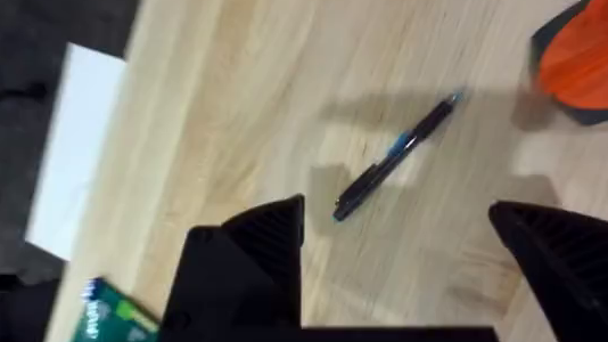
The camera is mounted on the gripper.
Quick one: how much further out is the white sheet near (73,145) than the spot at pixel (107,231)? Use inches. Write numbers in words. fourteen inches
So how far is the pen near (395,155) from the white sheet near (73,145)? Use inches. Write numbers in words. twenty-seven inches
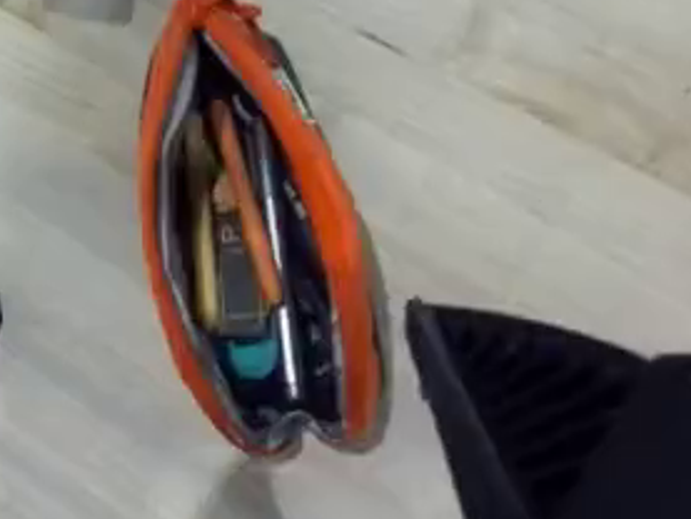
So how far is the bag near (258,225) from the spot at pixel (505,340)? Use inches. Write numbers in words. eleven inches
